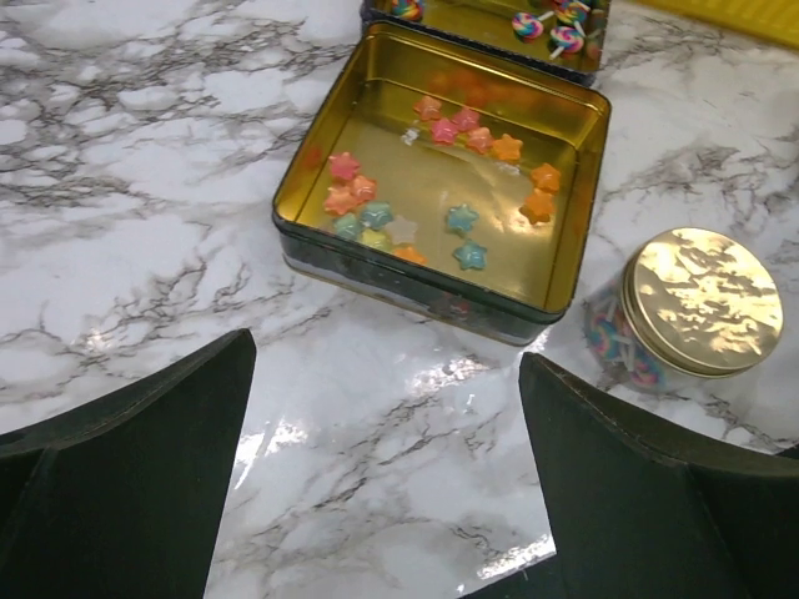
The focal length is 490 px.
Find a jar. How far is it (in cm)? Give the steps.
Position in the image: (689, 315)
Endpoints: (617, 375), (755, 258)
Apparent span = sqrt((755 - 617)^2 + (375 - 258)^2) = 181 px
True span: about 10.0 cm
Distance = focal length * true span / apparent span = 490 * 10.0 / 181 = 27.1 cm
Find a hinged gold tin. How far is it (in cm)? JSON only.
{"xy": [506, 300], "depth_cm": 25.7}
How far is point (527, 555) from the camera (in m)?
0.260
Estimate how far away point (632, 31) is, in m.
0.429
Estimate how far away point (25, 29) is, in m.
0.357
